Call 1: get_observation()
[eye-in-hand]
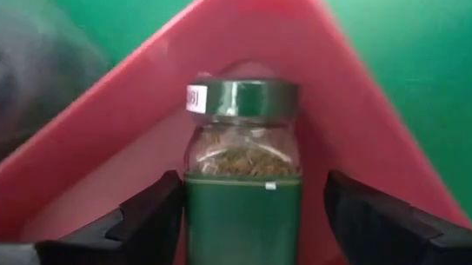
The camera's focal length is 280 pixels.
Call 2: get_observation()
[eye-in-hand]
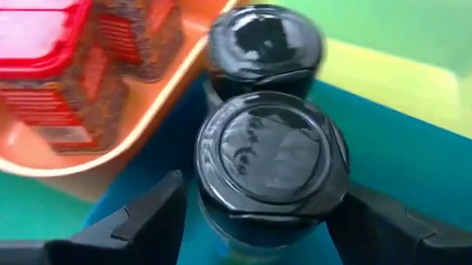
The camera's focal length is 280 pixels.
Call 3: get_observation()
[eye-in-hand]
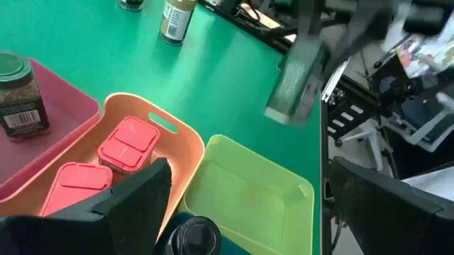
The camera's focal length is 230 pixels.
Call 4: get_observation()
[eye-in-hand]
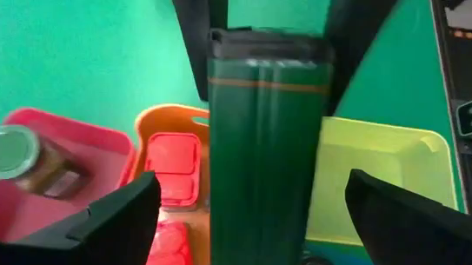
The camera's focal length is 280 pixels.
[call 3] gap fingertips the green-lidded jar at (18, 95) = 26.7 centimeters
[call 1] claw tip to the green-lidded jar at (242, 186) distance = 2.5 centimeters
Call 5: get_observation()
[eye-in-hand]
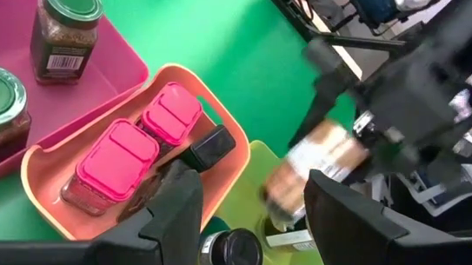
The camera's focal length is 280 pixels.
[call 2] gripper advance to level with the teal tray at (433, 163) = 3.6 centimeters
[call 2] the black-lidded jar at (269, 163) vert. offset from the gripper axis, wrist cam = 2.4 centimeters up
